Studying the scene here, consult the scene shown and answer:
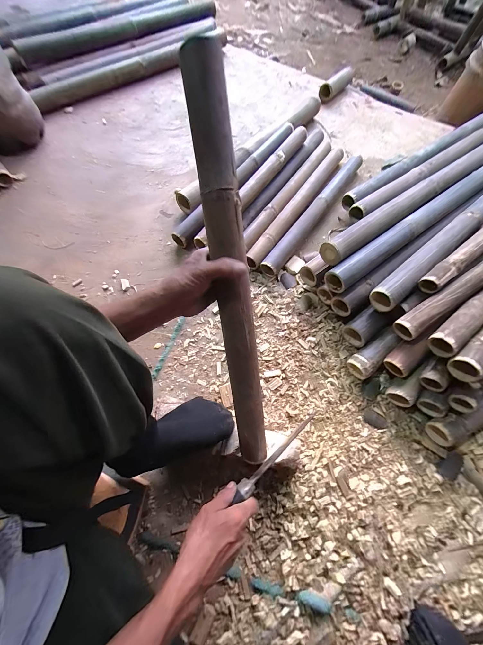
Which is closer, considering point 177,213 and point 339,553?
point 339,553

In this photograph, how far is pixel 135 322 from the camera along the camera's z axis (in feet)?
1.161

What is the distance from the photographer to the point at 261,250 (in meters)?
0.744

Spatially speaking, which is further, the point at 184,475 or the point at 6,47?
the point at 6,47

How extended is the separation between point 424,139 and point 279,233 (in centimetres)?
93.0

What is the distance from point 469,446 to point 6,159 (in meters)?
1.725

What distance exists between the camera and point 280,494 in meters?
0.515

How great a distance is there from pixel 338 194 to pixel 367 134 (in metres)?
0.471

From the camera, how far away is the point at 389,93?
1544 mm

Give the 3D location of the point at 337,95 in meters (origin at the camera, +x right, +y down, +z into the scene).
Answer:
(0.472, -1.117, 1.176)

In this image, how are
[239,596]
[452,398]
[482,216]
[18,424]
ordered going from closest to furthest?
[18,424]
[239,596]
[452,398]
[482,216]

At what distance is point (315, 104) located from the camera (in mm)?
1027

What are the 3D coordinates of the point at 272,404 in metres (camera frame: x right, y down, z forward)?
(0.077, 0.203, 0.593)

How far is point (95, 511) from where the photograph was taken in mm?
319

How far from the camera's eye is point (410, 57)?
1.690 meters

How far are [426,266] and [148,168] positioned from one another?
3.241 ft

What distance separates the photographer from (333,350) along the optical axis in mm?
641

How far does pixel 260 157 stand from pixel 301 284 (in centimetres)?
49.1

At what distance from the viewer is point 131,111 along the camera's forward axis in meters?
1.017

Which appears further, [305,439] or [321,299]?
[321,299]

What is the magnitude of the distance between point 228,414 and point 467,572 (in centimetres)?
54.8

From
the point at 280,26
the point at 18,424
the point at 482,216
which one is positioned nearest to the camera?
the point at 18,424

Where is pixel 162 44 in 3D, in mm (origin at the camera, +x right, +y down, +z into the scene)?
(-406, -1430, 1229)
